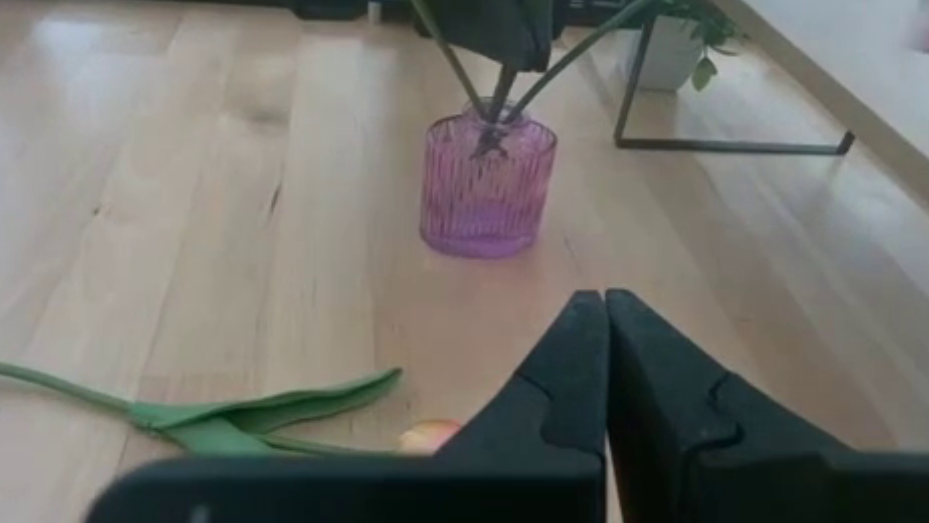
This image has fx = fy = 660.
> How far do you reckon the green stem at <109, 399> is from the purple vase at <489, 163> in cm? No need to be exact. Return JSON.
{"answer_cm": 18}
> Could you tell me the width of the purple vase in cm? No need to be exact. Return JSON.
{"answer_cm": 6}
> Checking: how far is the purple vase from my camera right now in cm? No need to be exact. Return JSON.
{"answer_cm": 32}
